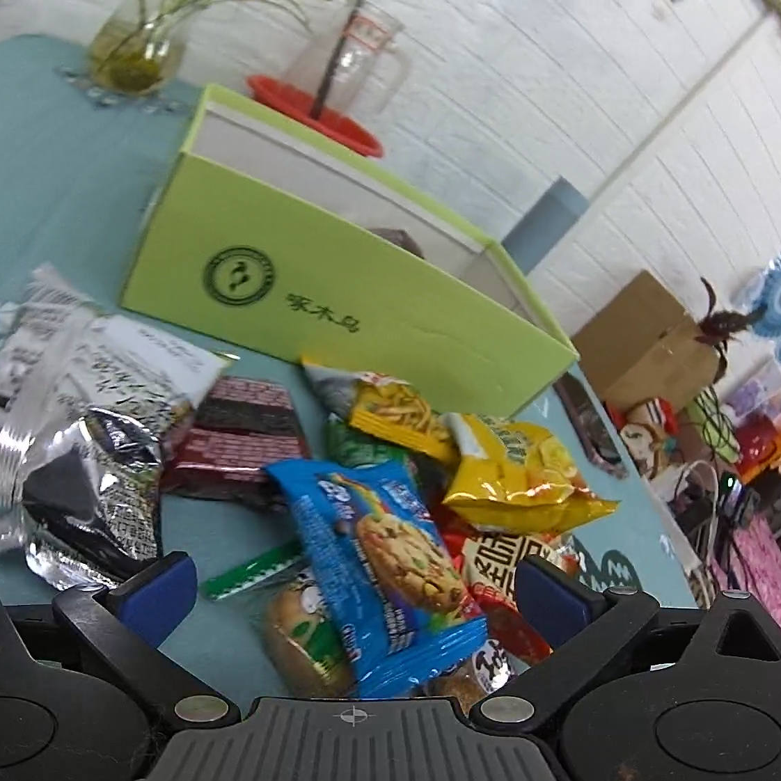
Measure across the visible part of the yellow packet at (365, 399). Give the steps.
Real size ≈ 8.2 cm
Endpoints: (308, 378), (449, 431)
Size in the image = √((449 − 308)² + (431 − 378)²) = 151 px
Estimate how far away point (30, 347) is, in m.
0.134
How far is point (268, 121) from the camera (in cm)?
31.5
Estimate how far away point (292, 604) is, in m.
0.176
